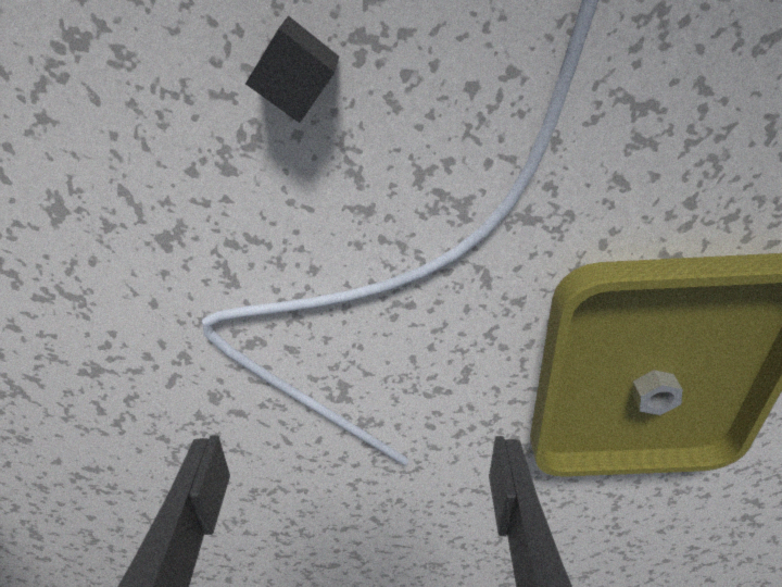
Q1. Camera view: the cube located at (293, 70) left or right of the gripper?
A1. left

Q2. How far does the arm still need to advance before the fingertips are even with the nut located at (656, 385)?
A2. ~15.5cm

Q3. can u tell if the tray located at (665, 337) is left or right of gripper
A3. right

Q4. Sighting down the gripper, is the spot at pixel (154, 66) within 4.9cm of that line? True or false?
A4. false

